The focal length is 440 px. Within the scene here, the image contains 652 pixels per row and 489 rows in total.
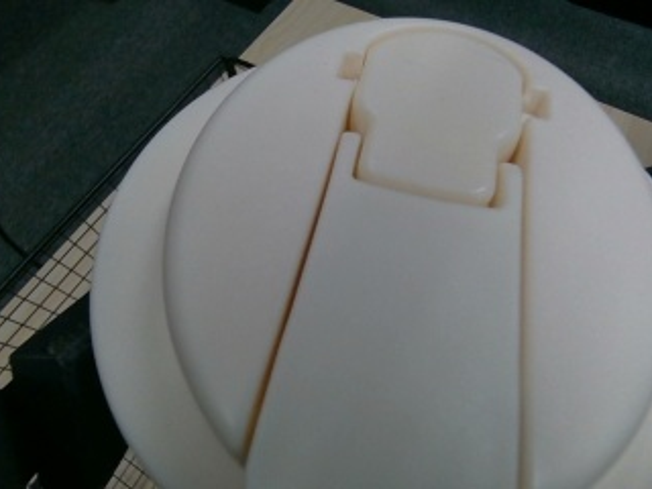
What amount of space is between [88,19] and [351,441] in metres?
1.846

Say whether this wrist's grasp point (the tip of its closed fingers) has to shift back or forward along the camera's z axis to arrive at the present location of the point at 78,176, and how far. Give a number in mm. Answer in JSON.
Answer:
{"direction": "forward", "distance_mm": 1135}

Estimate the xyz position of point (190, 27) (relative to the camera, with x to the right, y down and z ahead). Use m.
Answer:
(-0.448, -0.719, 1.471)

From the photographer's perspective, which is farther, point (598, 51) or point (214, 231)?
point (598, 51)

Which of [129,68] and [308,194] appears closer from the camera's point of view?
[308,194]

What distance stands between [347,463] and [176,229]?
39 millimetres

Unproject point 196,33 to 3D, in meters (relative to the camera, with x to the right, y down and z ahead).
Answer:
(-0.424, -0.692, 1.458)

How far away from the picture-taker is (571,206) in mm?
63

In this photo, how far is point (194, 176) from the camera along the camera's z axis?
6.7 centimetres

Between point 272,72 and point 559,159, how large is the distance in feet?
0.161

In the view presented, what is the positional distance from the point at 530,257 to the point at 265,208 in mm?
38

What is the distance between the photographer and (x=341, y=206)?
0.063 meters

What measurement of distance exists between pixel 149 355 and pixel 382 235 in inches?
1.44

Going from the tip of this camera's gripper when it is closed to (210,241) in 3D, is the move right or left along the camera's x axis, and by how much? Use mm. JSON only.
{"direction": "left", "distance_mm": 29}

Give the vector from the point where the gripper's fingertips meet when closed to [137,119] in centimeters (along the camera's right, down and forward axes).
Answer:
(-57.0, -37.9, 120.8)

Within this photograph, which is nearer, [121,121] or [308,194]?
[308,194]

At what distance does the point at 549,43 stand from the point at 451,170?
1.573 meters

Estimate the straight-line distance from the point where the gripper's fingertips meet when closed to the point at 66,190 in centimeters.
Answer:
134.3

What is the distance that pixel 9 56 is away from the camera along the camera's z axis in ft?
4.789

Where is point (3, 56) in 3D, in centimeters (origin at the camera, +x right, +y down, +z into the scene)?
(-105.2, -61.5, 146.1)

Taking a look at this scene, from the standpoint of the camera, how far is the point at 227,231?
6.3cm

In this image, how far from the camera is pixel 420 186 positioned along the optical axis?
0.064 m

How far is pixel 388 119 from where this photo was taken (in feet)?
0.229

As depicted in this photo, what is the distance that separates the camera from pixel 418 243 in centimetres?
6.0

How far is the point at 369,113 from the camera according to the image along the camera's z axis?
70 mm
